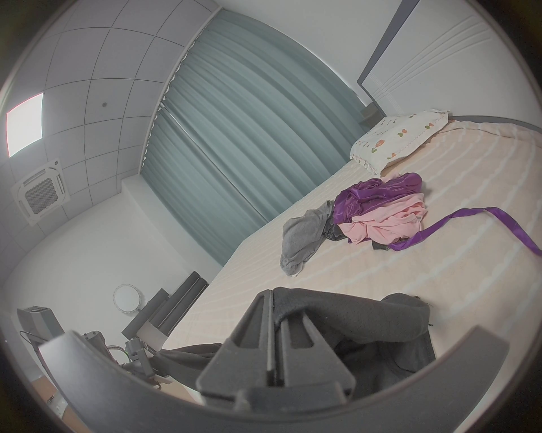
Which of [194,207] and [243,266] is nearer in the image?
[243,266]

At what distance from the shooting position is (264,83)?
118.7 centimetres

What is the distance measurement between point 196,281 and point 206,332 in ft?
7.272

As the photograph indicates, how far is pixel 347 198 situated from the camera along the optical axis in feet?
1.249

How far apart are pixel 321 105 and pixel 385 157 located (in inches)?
42.76

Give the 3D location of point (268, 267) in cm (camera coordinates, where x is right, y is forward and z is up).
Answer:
(-1.2, 66.9, -24.0)

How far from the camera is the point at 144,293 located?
1.863 meters

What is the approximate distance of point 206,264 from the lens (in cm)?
265.1

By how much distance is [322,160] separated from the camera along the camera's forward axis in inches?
55.66

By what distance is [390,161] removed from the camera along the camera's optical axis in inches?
17.76

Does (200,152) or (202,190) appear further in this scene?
(202,190)

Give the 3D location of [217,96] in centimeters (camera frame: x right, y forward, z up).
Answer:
(-63.0, 136.8, 143.0)

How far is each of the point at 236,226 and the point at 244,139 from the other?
123.5 centimetres

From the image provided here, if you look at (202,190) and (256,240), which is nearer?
(256,240)

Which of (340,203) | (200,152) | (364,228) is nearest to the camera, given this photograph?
(364,228)

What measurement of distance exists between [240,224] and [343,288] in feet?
6.358

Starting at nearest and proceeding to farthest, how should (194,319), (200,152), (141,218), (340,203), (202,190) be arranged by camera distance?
(340,203), (194,319), (200,152), (202,190), (141,218)

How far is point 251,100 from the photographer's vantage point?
131.1cm

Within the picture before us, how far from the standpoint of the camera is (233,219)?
2136mm

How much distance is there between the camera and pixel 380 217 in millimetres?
282

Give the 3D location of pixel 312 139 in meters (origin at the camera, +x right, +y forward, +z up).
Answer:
(0.425, 1.346, 0.781)

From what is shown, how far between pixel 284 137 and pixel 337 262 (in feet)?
4.653

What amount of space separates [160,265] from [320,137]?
128.83 inches
